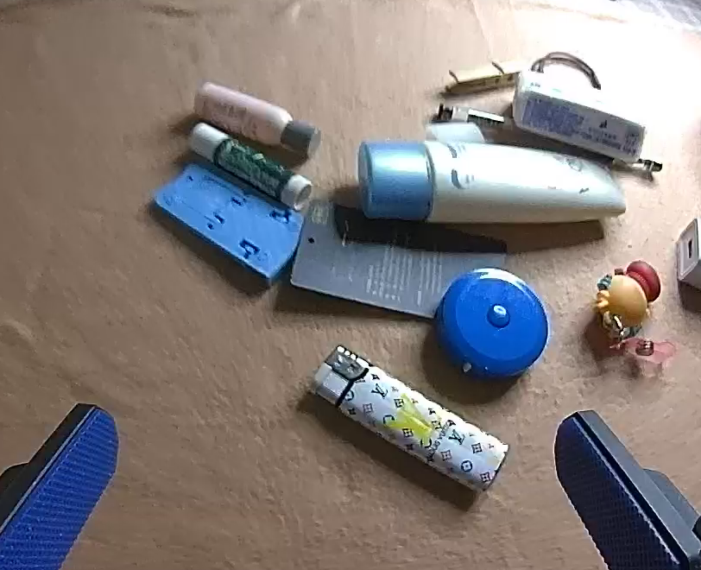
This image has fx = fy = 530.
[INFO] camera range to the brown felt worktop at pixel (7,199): 24.5 cm
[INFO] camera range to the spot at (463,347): 21.2 cm
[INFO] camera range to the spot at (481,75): 30.3 cm
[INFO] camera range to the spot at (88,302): 22.3 cm
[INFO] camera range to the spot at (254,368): 21.6 cm
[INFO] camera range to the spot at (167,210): 24.4 cm
